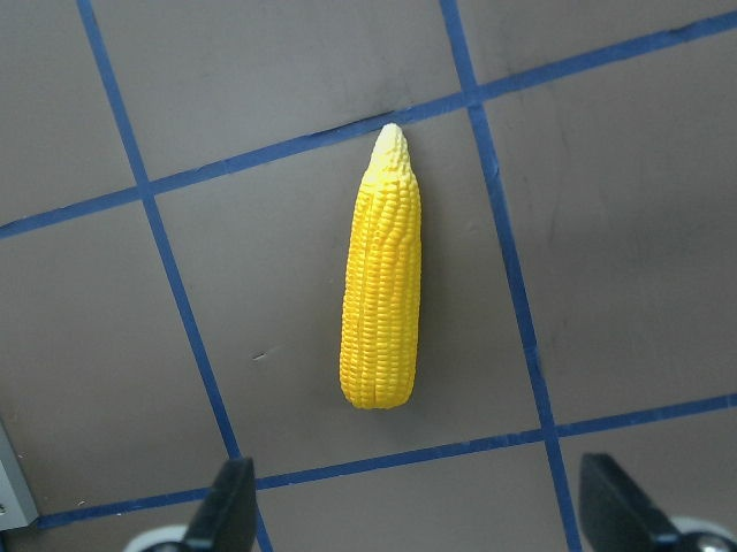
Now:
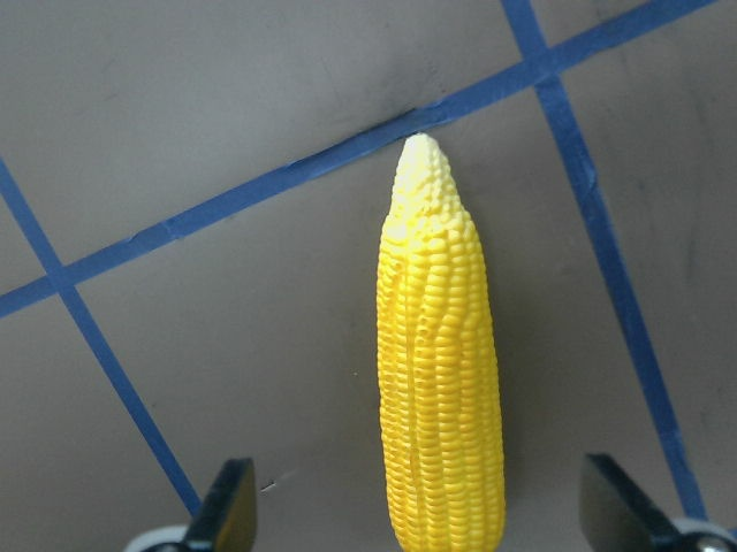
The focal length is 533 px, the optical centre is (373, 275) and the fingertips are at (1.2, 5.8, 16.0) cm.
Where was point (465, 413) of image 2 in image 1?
[395, 296]
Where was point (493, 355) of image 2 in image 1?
[418, 268]
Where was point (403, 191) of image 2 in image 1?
[377, 155]
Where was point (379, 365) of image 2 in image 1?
[347, 266]
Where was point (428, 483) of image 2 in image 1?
[367, 341]
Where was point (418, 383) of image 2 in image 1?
[369, 273]
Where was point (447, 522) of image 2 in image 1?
[375, 370]
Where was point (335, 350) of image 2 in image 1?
[320, 261]
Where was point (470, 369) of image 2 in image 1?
[402, 268]
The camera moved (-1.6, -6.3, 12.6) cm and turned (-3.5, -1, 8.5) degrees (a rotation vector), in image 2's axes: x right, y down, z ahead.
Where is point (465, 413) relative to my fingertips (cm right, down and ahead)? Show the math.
In image 1: (395, 296)
Lens distortion: small
Corrected for the turn = (395, 296) rotated by (3.5, 1, -8.5) degrees = (405, 259)
Parallax in y = 259 - 413 = -154 px
Pixels from centre = 259 - 275 = -16 px
Depth = (focal length · move down - pixels from centre · move ahead) / parallax = (533 · (-6.3) - (-16) · 12.6) / (-154) = (-3357.9 - (-201.6)) / (-154) = -3156.3 / (-154) = 20.5 cm
Right of the camera = (x - centre x) · depth / focal length = (465 - 373) · 20.5 / 533 = 3.5 cm
Down from the camera = (y - centre y) · depth / focal length = (413 - 275) · 20.5 / 533 = 5.3 cm
Offset = (right, down, depth) - fingertips = (3.5, 5.3, 20.5) - (1.2, 5.8, 16.0) = (2.3, -0.5, 4.5) cm
Between the fingers? no
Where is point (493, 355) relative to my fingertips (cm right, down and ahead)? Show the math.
In image 1: (418, 268)
Lens distortion: small
Corrected for the turn = (418, 268) rotated by (3.5, 1, -8.5) degrees = (424, 228)
Parallax in y = 228 - 355 = -127 px
Pixels from centre = 228 - 275 = -47 px
Depth = (focal length · move down - pixels from centre · move ahead) / parallax = (533 · (-6.3) - (-47) · 12.6) / (-127) = (-3357.9 - (-592.2)) / (-127) = -2765.7 / (-127) = 21.8 cm
Right of the camera = (x - centre x) · depth / focal length = (493 - 373) · 21.8 / 533 = 4.9 cm
Down from the camera = (y - centre y) · depth / focal length = (355 - 275) · 21.8 / 533 = 3.3 cm
Offset = (right, down, depth) - fingertips = (4.9, 3.3, 21.8) - (1.2, 5.8, 16.0) = (3.7, -2.5, 5.8) cm
Between the fingers? no
